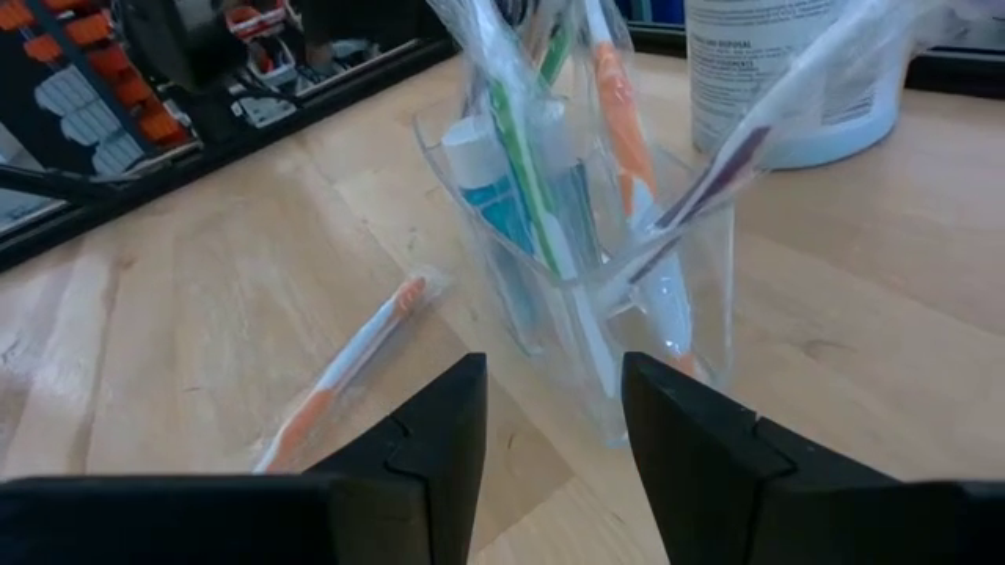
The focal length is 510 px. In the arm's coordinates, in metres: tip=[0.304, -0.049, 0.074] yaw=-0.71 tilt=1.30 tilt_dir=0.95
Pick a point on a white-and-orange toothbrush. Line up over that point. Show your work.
White-and-orange toothbrush: at (413, 292)
Going straight down, the gripper lands at: (622, 543)
Offset right in the picture ≈ -0.082 m
Offset up in the picture ≈ 0.137 m
Picture right, in the arm's axes = (cos(yaw), sin(yaw)) = (cos(-0.71), sin(-0.71)) = (0.758, -0.652)
Picture up, in the arm's axes = (-sin(yaw), cos(yaw)) = (0.652, 0.758)
Move = offset right × picture right + offset up × picture up = -0.082 × (0.758, -0.652) + 0.137 × (0.652, 0.758) = (0.027, 0.157) m
New position = tip + move = (0.304, -0.049) + (0.027, 0.157) = (0.331, 0.108) m
Distance to move = √(0.027² + 0.157²) = 0.159 m
Already lined up (within 0.02 m)? 0.159 ≥ 0.02, so no
